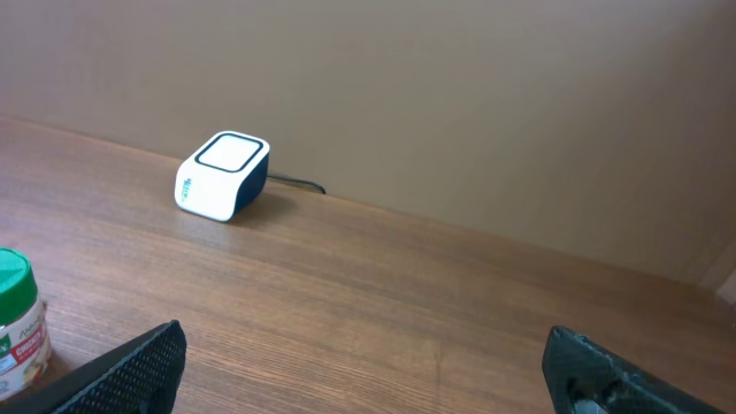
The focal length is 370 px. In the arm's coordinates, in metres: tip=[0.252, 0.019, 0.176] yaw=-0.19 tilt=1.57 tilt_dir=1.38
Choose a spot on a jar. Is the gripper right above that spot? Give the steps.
Jar: at (24, 335)
Where the gripper would land: below the picture
Offset right in the picture ≈ -0.196 m
Offset up in the picture ≈ 0.112 m
Picture right, in the arm's axes = (cos(yaw), sin(yaw)) = (cos(-0.19), sin(-0.19)) = (0.982, -0.189)
Picture up, in the arm's axes = (-sin(yaw), cos(yaw)) = (0.189, 0.982)
Move = offset right × picture right + offset up × picture up = -0.196 × (0.982, -0.189) + 0.112 × (0.189, 0.982) = (-0.171, 0.147) m
New position = tip + move = (0.252, 0.019) + (-0.171, 0.147) = (0.081, 0.166) m
Length of the move = √((-0.171)² + 0.147²) = 0.225 m
Lined up (within 0.02 m)? 0.225 ≥ 0.02, so no
